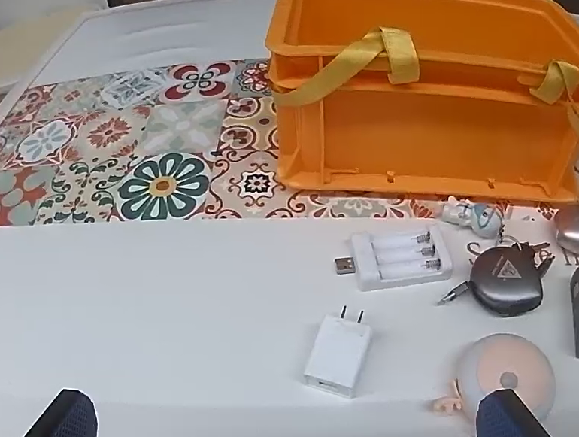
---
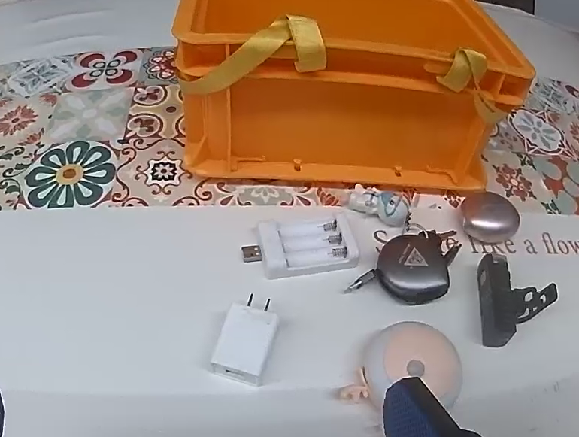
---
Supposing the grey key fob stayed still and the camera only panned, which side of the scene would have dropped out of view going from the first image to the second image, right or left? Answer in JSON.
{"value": "left"}
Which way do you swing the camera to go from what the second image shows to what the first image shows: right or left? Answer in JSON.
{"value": "left"}
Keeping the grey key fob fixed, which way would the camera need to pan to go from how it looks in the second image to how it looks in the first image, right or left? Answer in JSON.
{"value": "left"}
